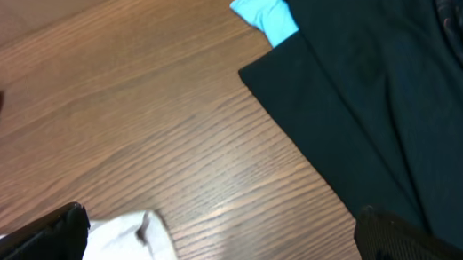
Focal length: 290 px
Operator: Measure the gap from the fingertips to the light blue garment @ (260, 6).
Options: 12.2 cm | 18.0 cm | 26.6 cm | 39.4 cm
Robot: 39.4 cm
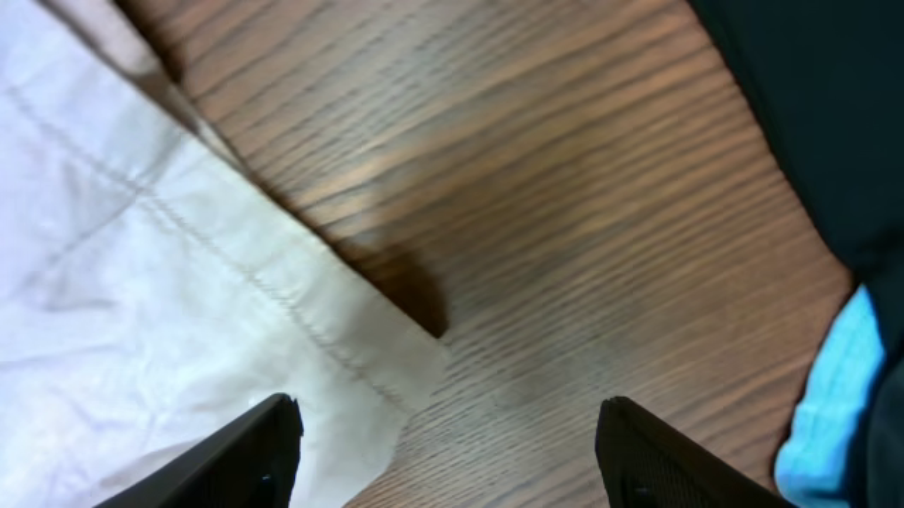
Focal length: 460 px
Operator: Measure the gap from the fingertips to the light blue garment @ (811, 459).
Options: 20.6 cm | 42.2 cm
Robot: 20.6 cm
